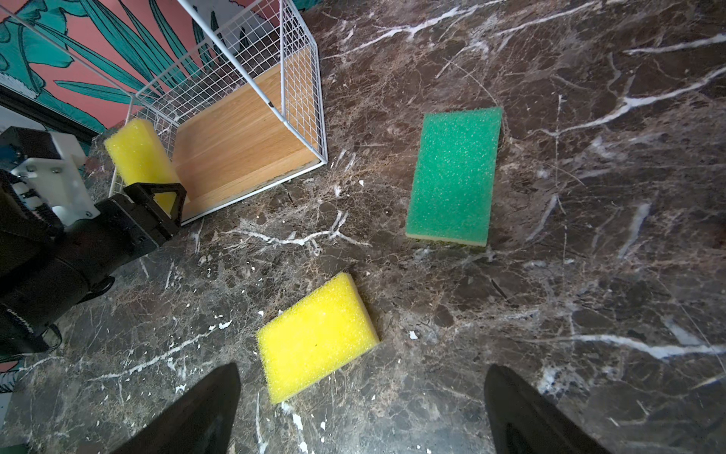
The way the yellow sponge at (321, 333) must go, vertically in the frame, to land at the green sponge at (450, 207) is up.
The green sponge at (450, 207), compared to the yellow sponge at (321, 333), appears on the right side in the image.
